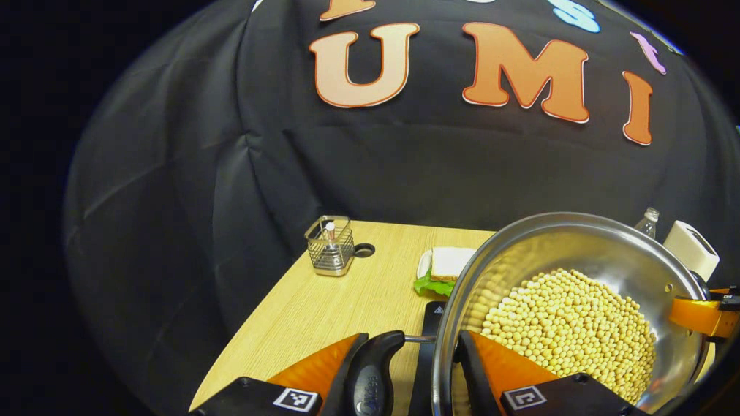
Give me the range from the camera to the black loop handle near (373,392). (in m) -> 0.074 metres.
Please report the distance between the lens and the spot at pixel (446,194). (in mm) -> 636 millimetres.
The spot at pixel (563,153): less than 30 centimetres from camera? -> No.
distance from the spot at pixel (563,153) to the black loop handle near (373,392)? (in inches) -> 26.0 inches.
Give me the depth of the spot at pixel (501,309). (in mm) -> 157 millimetres.
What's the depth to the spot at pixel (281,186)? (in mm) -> 717 millimetres.
